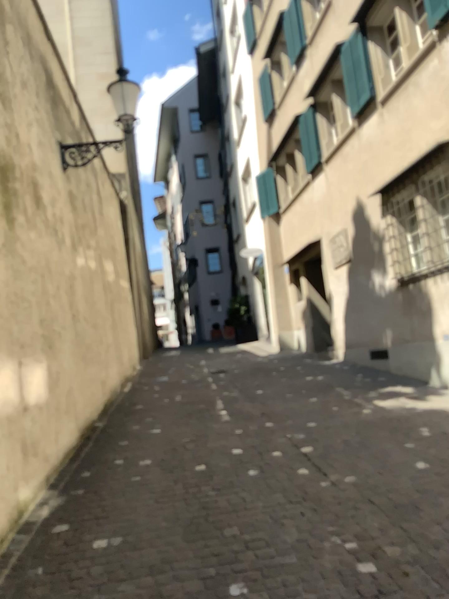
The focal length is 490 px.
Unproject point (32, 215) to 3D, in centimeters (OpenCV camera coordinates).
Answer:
(-185, -79, 470)

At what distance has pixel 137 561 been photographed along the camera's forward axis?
2.87m

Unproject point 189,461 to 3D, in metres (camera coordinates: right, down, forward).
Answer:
(-0.33, 1.50, 4.52)

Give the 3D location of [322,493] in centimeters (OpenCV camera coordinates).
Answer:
(71, 144, 360)

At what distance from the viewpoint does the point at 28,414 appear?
12.6 feet

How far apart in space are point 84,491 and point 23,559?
39.1 inches

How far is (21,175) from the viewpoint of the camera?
4.55 metres

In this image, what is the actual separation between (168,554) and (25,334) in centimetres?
218

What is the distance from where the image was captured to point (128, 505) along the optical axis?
3.66 metres

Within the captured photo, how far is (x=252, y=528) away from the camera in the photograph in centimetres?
315

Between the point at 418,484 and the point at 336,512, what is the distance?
74 cm

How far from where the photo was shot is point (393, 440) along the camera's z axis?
15.1 ft

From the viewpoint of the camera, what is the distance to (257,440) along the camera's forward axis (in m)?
4.98

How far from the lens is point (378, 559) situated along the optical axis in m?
2.69

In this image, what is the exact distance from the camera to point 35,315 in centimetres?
439
